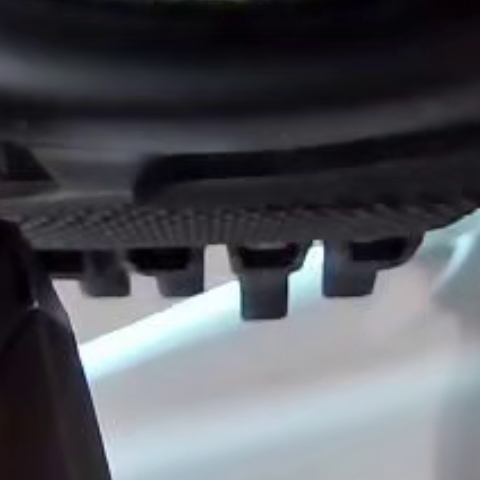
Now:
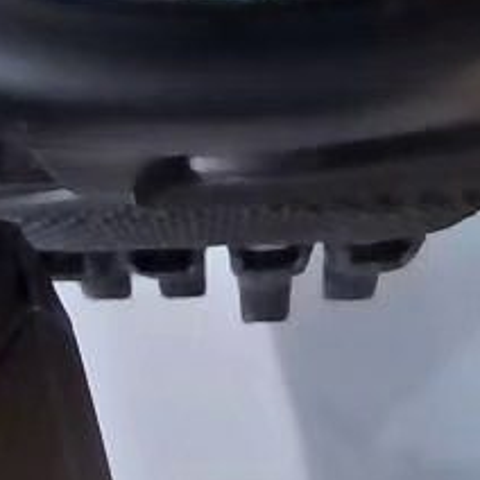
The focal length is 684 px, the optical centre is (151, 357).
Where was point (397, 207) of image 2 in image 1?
on the gripper
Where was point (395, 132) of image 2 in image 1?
on the gripper
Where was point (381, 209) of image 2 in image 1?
on the gripper
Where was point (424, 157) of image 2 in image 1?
on the gripper
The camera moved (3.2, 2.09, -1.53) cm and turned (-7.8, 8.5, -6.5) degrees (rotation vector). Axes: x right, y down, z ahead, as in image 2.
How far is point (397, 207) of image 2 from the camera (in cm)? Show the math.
Match in image 1: it moves with the camera, so can't triangulate
Depth by eye ~ 7.9 cm
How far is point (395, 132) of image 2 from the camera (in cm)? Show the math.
Match in image 1: it moves with the camera, so can't triangulate
Depth by eye ~ 6.2 cm
